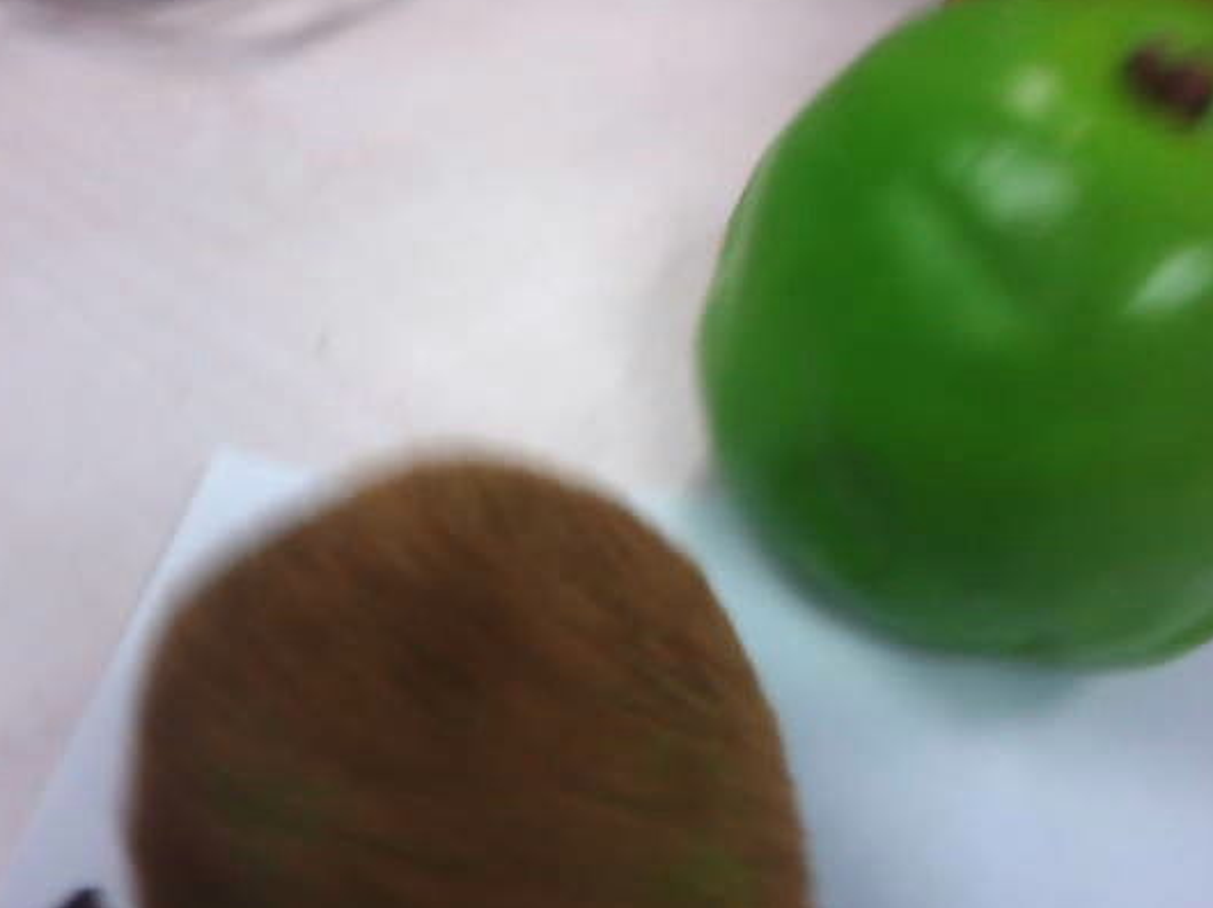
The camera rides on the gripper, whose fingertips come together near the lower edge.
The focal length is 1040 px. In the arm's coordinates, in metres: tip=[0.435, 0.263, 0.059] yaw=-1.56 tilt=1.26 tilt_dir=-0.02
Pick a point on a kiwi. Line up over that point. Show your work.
Kiwi: pixel (466, 762)
Going straight down, the gripper lands at: (438, 900)
Gap right in the image ≈ 0.002 m
Gap up in the image ≈ 0.006 m
Image right, in the arm's axes = (cos(yaw), sin(yaw)) = (cos(-1.56), sin(-1.56)) = (0.011, -1.000)
Image up, in the arm's axes = (-sin(yaw), cos(yaw)) = (1.000, 0.011)
Move = gap right × image right + gap up × image up = 0.002 × (0.011, -1.000) + 0.006 × (1.000, 0.011) = (0.006, -0.002) m
Target = tip + move = (0.435, 0.263) + (0.006, -0.002) = (0.441, 0.261) m
Length of the move = √(0.006² + (-0.002)²) = 0.006 m
Lined up before moving (within 0.02 m)? 0.006 < 0.02, so yes
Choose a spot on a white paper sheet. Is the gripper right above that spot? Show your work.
White paper sheet: pixel (1028, 865)
Going straight down, the gripper lands at: (438, 900)
Gap right in the image ≈ 0.065 m
Gap up in the image ≈ 0.012 m
Image right, in the arm's axes = (cos(yaw), sin(yaw)) = (cos(-1.56), sin(-1.56)) = (0.011, -1.000)
Image up, in the arm's axes = (-sin(yaw), cos(yaw)) = (1.000, 0.011)
Move = gap right × image right + gap up × image up = 0.065 × (0.011, -1.000) + 0.012 × (1.000, 0.011) = (0.013, -0.065) m
Target = tip + move = (0.435, 0.263) + (0.013, -0.065) = (0.448, 0.198) m
Length of the move = √(0.013² + (-0.065)²) = 0.066 m
Lined up (within 0.02 m)? 0.066 ≥ 0.02, so no
